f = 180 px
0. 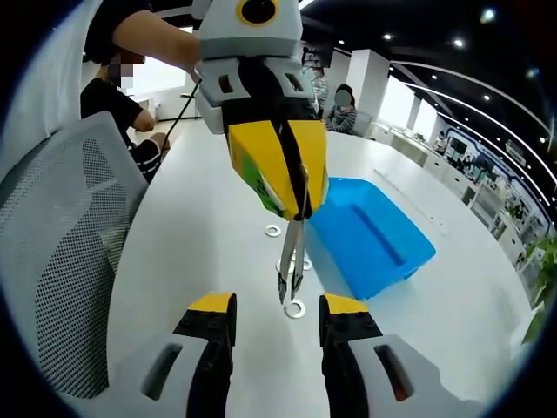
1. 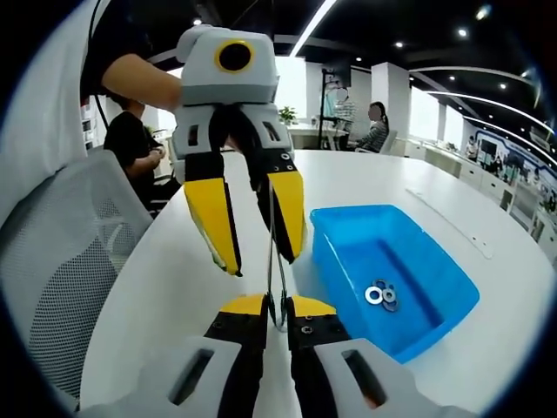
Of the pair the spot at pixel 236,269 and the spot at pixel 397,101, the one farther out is the spot at pixel 397,101.
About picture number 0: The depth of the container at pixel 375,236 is twenty-five centimetres.
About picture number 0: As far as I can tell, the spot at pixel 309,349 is twelve centimetres from the camera.
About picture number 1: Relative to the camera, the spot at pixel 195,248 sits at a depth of twenty-one centimetres.
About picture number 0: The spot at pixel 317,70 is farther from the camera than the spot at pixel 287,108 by one hundred forty-three centimetres.
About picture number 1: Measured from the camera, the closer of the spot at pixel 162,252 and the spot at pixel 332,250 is the spot at pixel 332,250.
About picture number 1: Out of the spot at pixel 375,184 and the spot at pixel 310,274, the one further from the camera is the spot at pixel 375,184.
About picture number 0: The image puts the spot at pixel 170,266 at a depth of sixteen centimetres.
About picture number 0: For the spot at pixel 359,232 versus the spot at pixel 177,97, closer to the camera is the spot at pixel 359,232.
